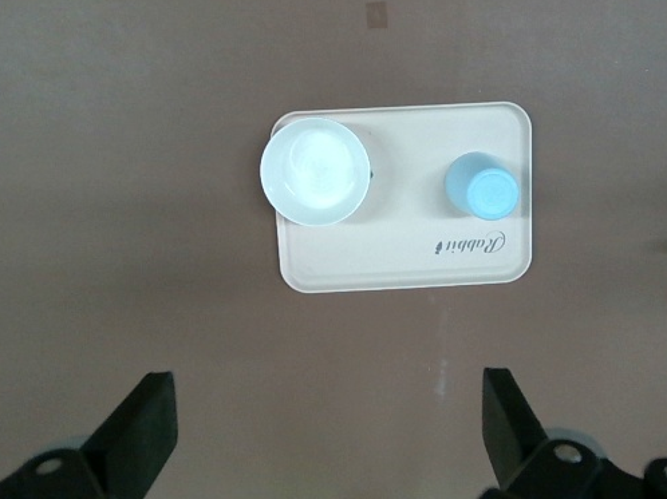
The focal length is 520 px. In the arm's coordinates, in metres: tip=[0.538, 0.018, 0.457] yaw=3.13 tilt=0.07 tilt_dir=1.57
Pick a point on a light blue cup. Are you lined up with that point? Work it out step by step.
Light blue cup: pixel (484, 190)
Spot straight below the gripper: (355, 177)
Error right in the image ≈ 0.135 m
Error up in the image ≈ -0.008 m
Image right, in the arm's axes = (cos(yaw), sin(yaw)) = (cos(3.13), sin(3.13)) = (-1.000, 0.012)
Image up, in the arm's axes = (-sin(yaw), cos(yaw)) = (-0.012, -1.000)
Move = error right · image right + error up · image up = 0.135 · (-1.000, 0.012) + (-0.008) · (-0.012, -1.000) = (-0.135, 0.010) m
Goal = tip + move = (0.538, 0.018) + (-0.135, 0.010) = (0.403, 0.028) m
Distance to move = √((-0.135)² + 0.010²) = 0.135 m
Lined up (within 0.02 m)? 0.135 ≥ 0.02, so no
